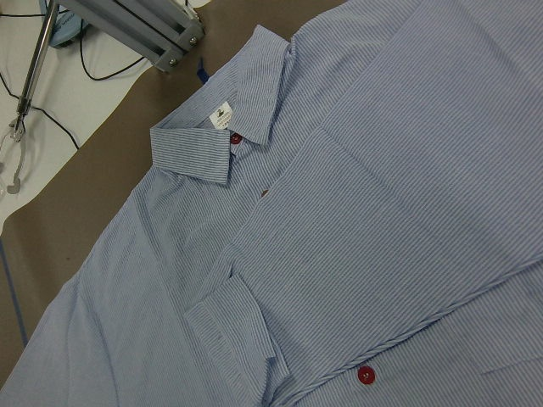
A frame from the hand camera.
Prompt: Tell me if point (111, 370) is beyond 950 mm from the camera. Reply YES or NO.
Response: NO.

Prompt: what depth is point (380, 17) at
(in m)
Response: 0.338 m.

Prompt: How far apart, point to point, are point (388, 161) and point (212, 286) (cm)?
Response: 19.8 cm.

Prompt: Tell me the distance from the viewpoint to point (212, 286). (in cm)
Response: 37.5 cm.

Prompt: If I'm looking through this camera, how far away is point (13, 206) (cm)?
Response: 75.7 cm.

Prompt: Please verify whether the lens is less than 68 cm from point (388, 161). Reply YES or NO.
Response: YES.

